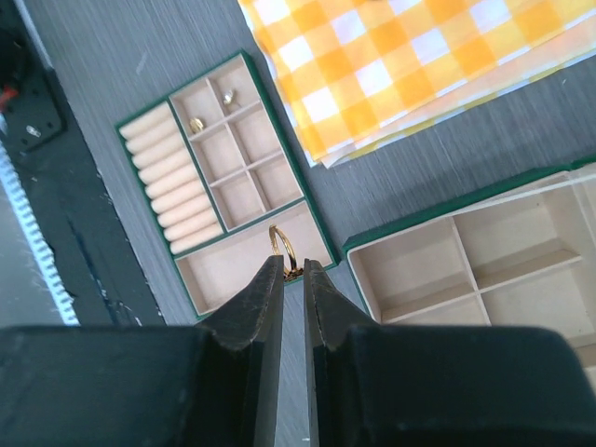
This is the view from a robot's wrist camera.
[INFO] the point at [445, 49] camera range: 12 inches
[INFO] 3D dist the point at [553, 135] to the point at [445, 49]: 4 inches
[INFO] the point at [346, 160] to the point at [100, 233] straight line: 11 inches
